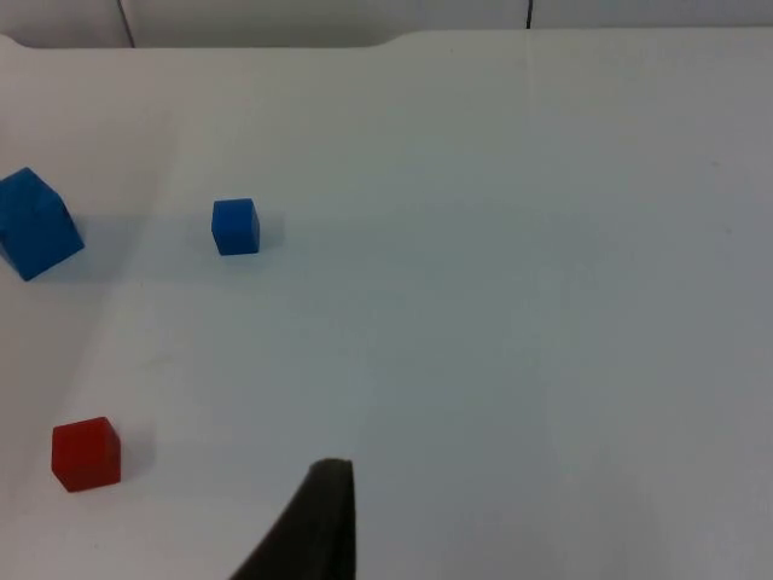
### If the robot finishes with the small blue cube @ (x=236, y=225) and moves on to the red cube @ (x=85, y=453), is its sideways motion in the image to the left or right?
A: right
B: left
B

### Would the big blue cube @ (x=35, y=225) sit on the left once the photo is rotated through 180 degrees?
A: no
B: yes
A

### After rotating the photo 90 degrees clockwise, is the small blue cube @ (x=236, y=225) lower or higher than the big blue cube @ (x=35, y=225)?
A: higher
B: lower
B

